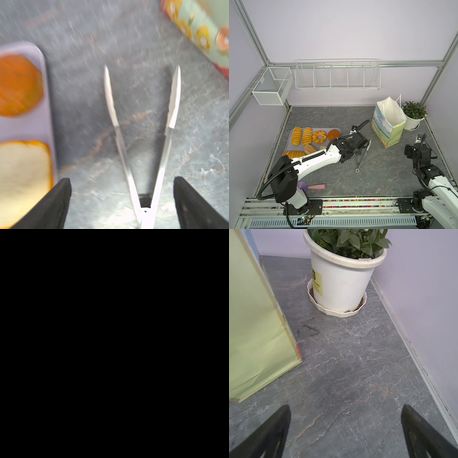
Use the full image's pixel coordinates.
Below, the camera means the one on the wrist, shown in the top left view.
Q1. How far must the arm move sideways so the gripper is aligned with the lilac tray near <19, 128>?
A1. left: 16.5 cm

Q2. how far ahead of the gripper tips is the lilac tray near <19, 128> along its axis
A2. 12.1 cm

